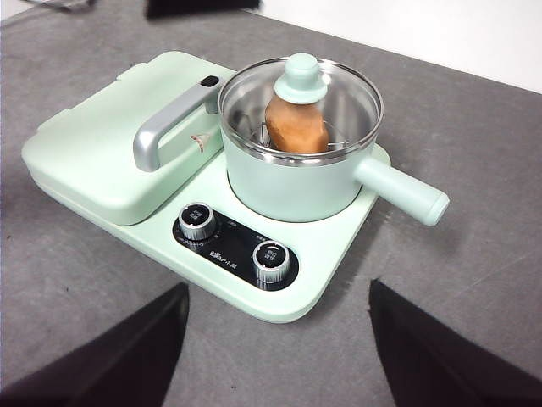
how far away is the lid @ 351,105 from the camera in this shot
(in millimeters) A rough figure will do.
398
how long the lid @ 351,105 is (millimeters)? A rough figure will do.
154
What would you say the width of the mint-green knob @ 301,86 is (millimeters)? A rough figure will do.
38
How much jaw opening does the lid @ 351,105 require (millimeters)? A rough figure will do.
96
I want to know how far the lid @ 351,105 is from the mint-green knob @ 301,86. (in millimeters) A rough figure will do.
87
